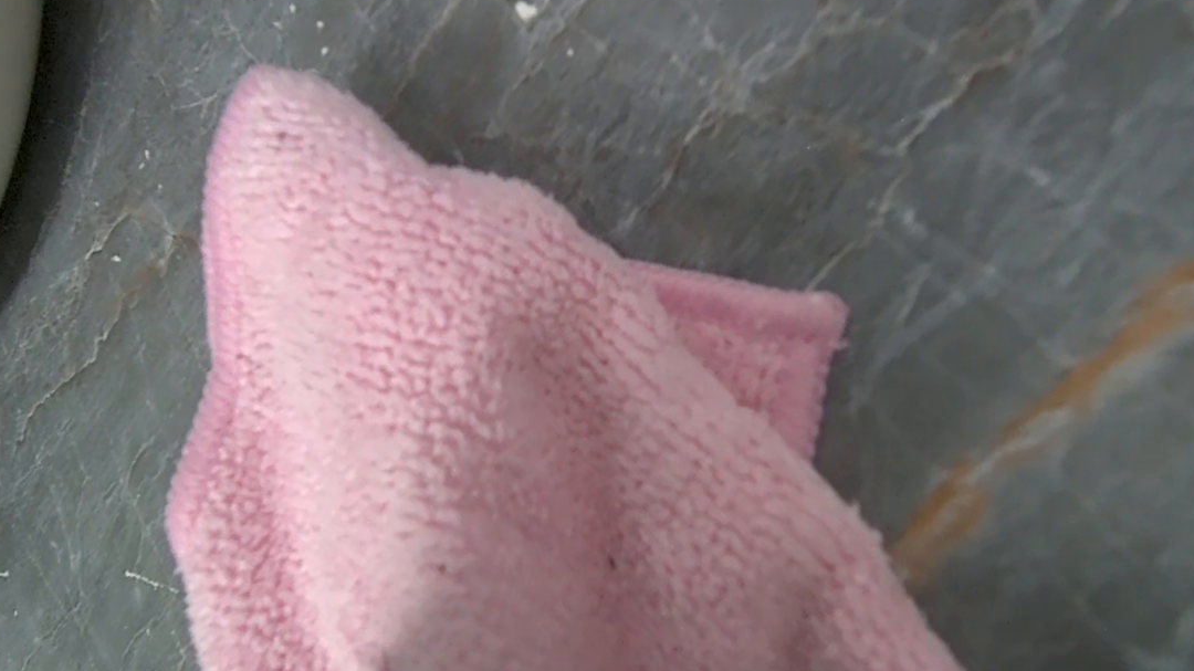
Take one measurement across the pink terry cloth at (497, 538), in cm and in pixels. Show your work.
Real span ≈ 10.0 cm
Edges: (200, 659), (819, 409)
Apparent span = √((819 - 200)² + (659 - 409)²) = 668 px
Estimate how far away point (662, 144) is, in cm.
11.1
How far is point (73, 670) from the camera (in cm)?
20.8
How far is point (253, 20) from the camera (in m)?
0.162
